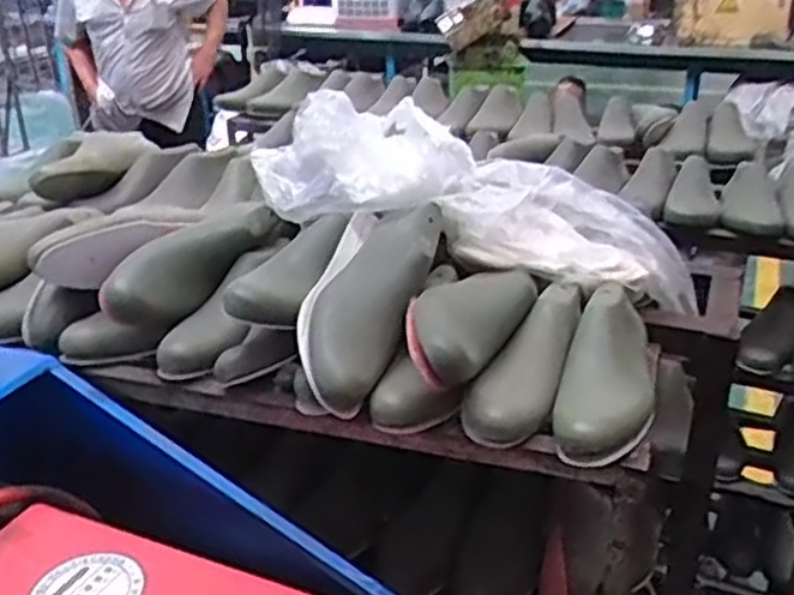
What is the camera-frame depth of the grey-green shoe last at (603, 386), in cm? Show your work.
Edges: (623, 287), (577, 466)
Actual span across the line of sight ≈ 19.1 cm
Apparent span = √((623 − 577)² + (466 − 287)²) = 185 px
Focal length ≈ 850 px
Distance = focal length × actual span ÷ apparent span = 850 × 19.1 ÷ 185 = 87.8 cm
